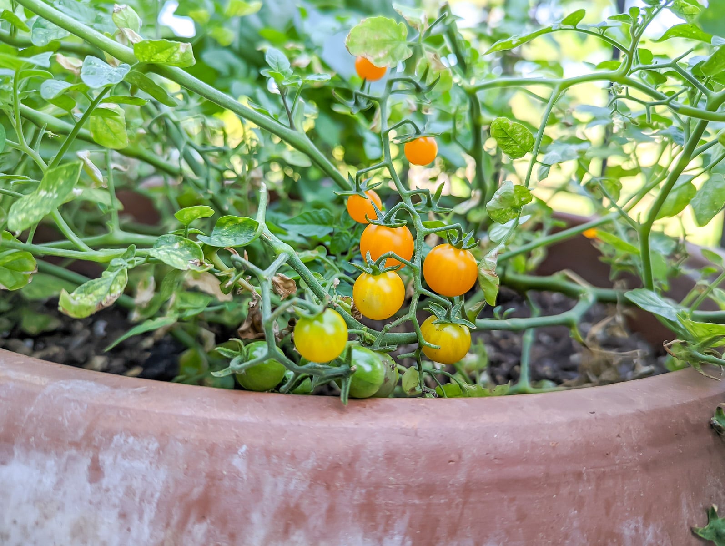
What gripper opening do I need for the yellow cherry tomato at (321, 336) in cm?

2

In the real world, how wide is the green unripe tomato at (365, 372) in cm?

2

What would a ruler say the green leaf at (43, 196) is, lengthwise in cm?

4

The cherry tomato at (387, 243) — how long is it in cm?

2

